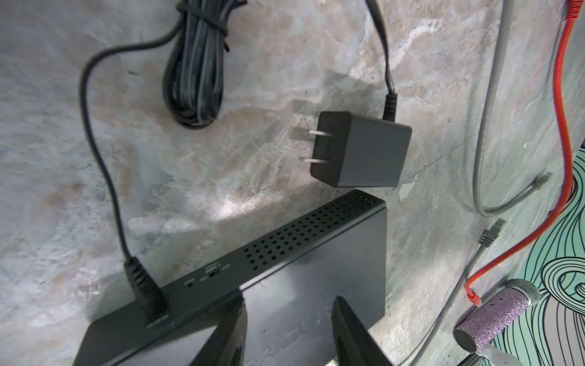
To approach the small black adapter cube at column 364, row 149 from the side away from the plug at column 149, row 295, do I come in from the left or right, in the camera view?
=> Right.
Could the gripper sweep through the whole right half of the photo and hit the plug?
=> No.
